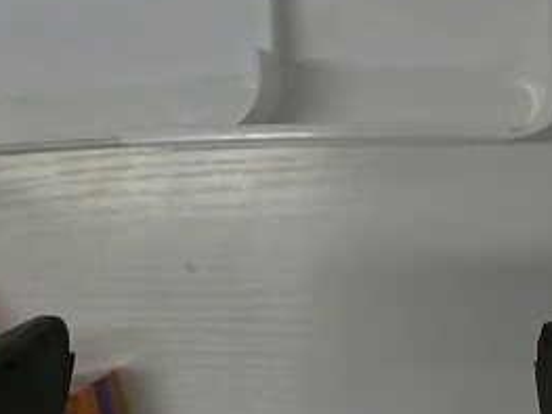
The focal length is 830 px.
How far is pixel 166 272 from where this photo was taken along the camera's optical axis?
0.970 ft

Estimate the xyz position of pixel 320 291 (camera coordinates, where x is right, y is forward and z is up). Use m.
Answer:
(0.015, 0.286, -0.029)

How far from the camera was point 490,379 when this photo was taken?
0.276 m

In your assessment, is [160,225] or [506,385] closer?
[506,385]

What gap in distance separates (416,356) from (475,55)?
0.103 m

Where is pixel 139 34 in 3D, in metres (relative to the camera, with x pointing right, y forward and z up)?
(-0.047, 0.291, 0.059)

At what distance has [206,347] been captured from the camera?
0.294 metres

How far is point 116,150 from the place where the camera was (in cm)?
29.7

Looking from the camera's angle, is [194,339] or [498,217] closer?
[498,217]

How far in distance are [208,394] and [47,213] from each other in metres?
0.087

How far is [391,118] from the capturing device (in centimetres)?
27.7

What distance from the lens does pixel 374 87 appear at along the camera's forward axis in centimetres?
27.7

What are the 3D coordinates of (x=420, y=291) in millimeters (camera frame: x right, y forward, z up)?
(50, 279, -29)

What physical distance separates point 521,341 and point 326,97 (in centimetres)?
10.6

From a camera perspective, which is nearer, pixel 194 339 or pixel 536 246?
pixel 536 246

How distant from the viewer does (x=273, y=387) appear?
11.44 inches

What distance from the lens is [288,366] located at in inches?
11.39

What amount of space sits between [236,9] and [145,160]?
61 millimetres

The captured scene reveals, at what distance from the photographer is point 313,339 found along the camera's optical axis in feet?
0.942

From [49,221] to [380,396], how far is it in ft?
0.440

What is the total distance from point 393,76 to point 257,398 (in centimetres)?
12.2
